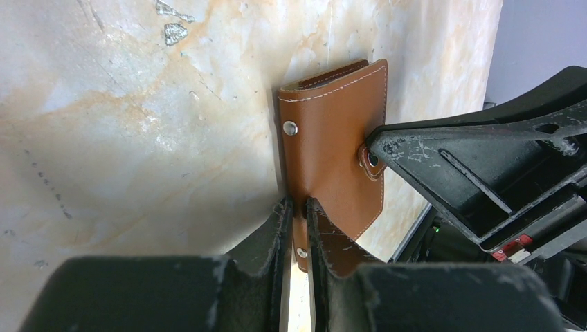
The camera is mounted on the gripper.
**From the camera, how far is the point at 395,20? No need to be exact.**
189 mm

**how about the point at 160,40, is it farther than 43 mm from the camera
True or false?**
true

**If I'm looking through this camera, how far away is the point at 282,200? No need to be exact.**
144 mm

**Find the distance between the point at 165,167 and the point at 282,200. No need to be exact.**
60 mm

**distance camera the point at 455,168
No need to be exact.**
158 mm

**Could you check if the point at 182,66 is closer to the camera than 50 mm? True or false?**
false

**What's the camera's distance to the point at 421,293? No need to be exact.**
31 mm

